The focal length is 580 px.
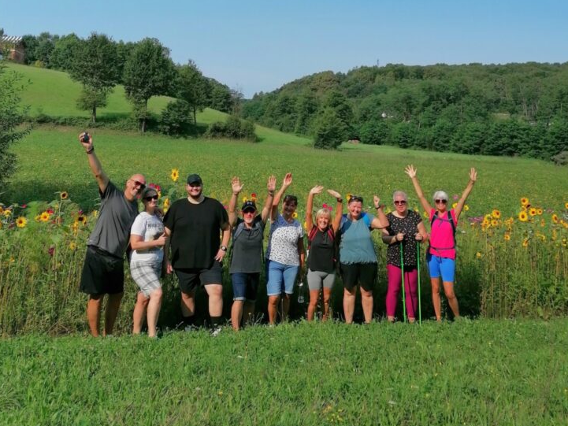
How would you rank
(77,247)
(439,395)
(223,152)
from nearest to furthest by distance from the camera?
(439,395)
(77,247)
(223,152)

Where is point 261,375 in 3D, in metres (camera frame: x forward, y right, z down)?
(4.73, -0.19, 1.32)

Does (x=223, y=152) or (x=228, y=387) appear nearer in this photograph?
(x=228, y=387)

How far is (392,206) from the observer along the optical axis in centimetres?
1962

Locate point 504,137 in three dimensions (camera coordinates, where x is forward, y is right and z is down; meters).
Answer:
(77.32, 29.25, -10.04)

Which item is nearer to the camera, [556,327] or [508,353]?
[508,353]

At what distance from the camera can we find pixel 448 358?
5332mm

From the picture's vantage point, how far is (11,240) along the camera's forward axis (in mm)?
6401

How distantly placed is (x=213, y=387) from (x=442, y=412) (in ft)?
5.47

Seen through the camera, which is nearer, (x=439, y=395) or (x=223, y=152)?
(x=439, y=395)

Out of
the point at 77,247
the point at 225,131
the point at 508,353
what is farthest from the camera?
the point at 225,131

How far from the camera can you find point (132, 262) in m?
6.23

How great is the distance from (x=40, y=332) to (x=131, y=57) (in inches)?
2766

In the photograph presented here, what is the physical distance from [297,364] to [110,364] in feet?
5.19

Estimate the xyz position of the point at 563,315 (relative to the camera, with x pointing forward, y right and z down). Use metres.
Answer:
(7.98, 3.81, 1.39)

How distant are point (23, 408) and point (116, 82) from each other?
7702 centimetres

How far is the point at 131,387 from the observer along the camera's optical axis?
14.2 ft

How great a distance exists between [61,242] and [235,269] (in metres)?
2.01

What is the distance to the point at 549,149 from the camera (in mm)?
73294

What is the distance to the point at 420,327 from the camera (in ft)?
21.5

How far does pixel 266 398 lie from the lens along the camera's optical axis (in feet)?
13.8

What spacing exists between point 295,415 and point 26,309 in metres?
3.73

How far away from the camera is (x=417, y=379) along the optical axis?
464cm
